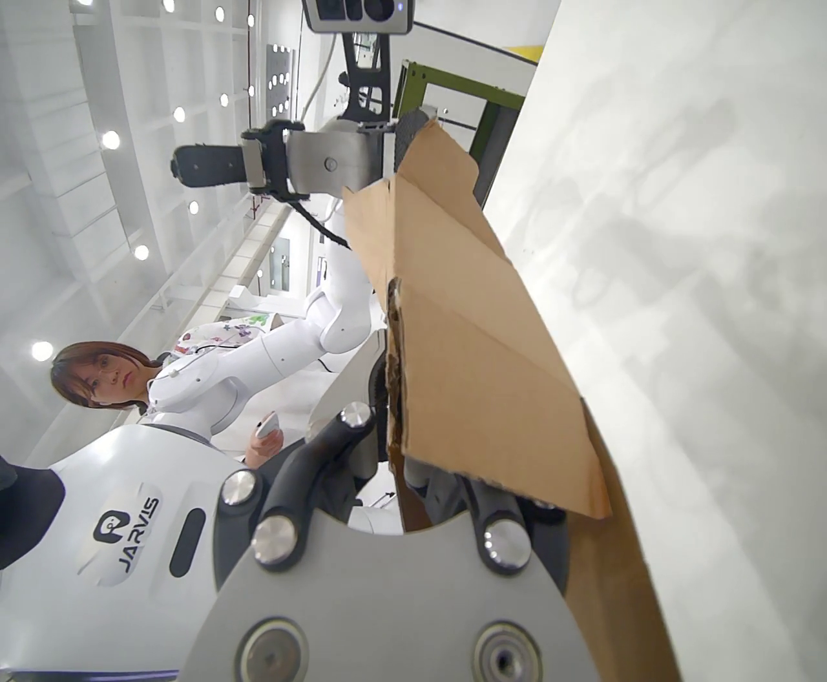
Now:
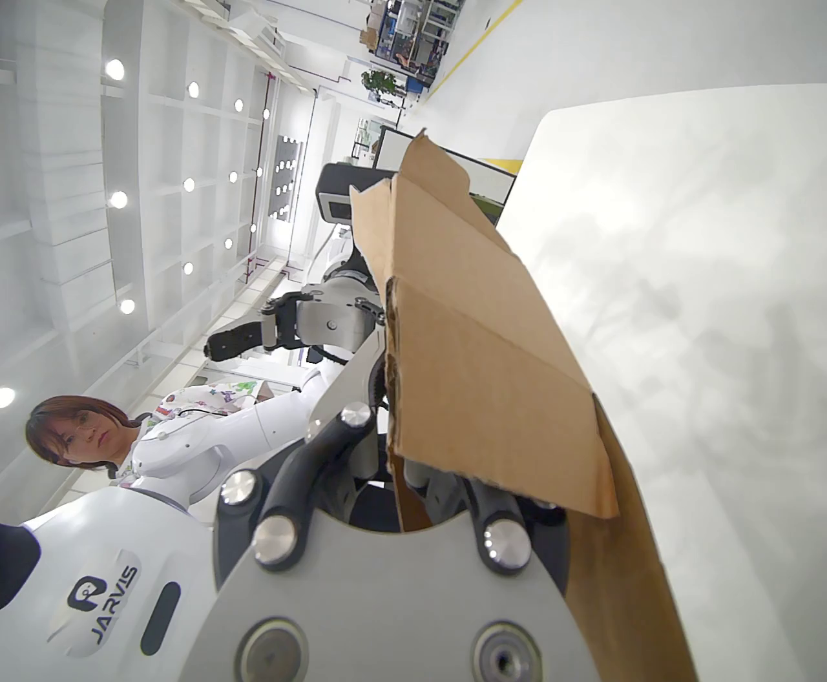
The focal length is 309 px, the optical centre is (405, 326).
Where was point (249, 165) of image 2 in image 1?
[240, 84]
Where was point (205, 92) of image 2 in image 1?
[182, 4]
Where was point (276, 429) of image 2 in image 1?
[284, 356]
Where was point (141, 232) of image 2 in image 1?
[140, 173]
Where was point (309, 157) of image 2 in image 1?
[304, 67]
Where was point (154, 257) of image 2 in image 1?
[158, 198]
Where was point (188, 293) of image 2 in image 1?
[199, 233]
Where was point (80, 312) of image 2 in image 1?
[97, 261]
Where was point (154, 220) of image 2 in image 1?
[150, 158]
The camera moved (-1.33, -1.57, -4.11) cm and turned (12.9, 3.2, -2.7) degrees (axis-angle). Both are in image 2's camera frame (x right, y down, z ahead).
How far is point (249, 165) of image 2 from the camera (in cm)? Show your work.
Match in image 1: (240, 84)
Lens distortion: too large to triangulate
Depth by eye ≈ 649.9 cm
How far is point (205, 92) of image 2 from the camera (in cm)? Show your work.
Match in image 1: (182, 4)
Lens distortion: too large to triangulate
Depth by eye ≈ 476.2 cm
